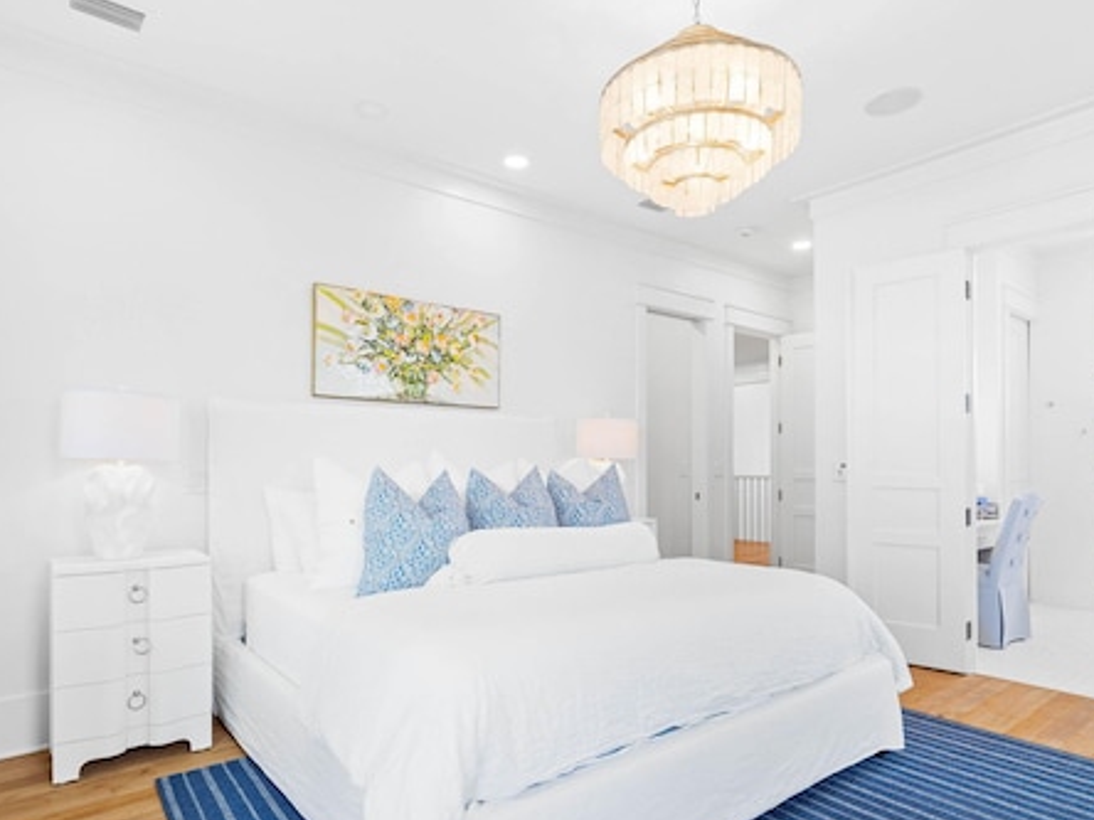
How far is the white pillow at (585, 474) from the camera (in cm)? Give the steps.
Opposite edges: (553, 473), (627, 477)
Physical span ≈ 40.6 cm
Apparent span = √((627 − 553)² + (477 − 473)²) = 74 px
Focal length ≈ 700 px
Depth = focal length × physical span / apparent span = 700 × 40.6 / 74 = 384.1 cm
